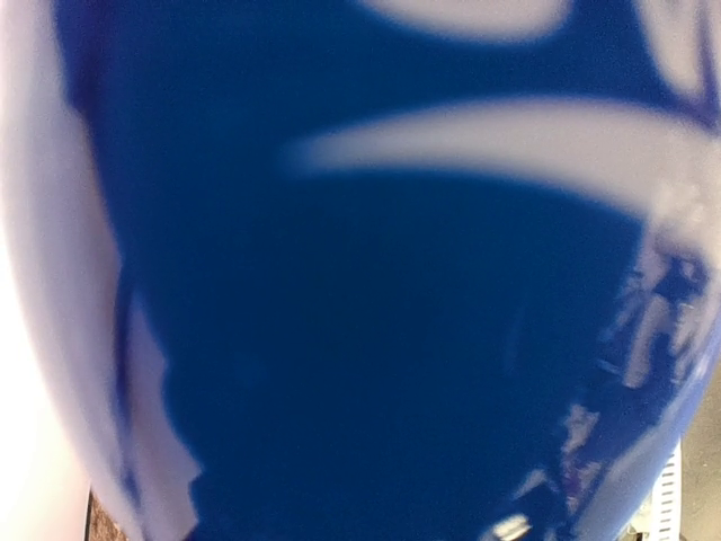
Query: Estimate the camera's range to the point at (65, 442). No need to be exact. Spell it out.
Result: Nineteen inches
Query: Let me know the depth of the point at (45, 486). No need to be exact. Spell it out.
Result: Sixteen inches
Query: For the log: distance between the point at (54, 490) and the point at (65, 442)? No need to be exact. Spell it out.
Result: Four inches
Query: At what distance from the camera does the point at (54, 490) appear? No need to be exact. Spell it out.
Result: Seventeen inches
